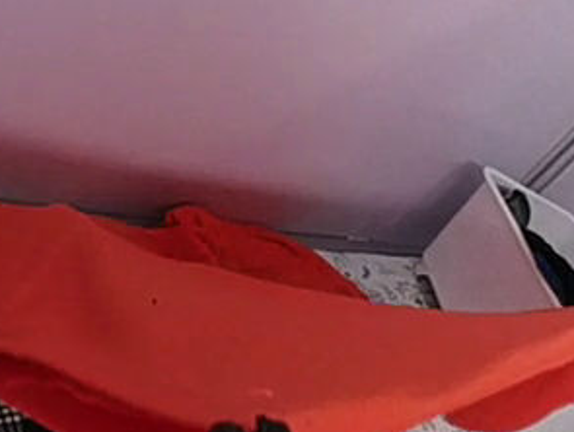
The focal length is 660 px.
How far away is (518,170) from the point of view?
95.6 cm

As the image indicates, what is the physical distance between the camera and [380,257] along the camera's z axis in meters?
0.865

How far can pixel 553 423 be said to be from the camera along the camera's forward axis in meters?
0.690

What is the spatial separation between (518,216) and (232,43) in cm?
49.7

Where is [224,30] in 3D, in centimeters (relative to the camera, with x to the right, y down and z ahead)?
(-4.7, -14.1, 49.0)

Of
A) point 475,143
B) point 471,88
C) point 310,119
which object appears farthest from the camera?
point 475,143

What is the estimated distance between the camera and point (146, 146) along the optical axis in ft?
1.831

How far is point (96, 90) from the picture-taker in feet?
1.578

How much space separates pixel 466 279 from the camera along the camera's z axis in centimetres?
81.0

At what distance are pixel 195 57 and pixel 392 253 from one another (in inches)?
18.87

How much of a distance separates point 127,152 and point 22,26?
169 mm

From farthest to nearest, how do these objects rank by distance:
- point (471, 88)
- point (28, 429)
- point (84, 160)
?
point (471, 88)
point (84, 160)
point (28, 429)

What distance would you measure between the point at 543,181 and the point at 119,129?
2.377 feet

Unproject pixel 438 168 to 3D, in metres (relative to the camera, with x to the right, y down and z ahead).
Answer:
(0.193, -0.058, 0.827)

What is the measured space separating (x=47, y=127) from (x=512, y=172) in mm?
699

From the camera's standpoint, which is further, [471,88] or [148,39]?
[471,88]

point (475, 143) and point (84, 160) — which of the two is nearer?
point (84, 160)

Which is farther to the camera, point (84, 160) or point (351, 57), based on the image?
point (351, 57)

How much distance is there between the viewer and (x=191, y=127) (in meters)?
0.563

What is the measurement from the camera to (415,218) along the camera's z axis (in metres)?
0.916

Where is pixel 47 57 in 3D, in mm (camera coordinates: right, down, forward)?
(-169, -109, 436)

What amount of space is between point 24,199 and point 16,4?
0.204 meters

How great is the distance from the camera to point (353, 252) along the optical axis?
0.836 m
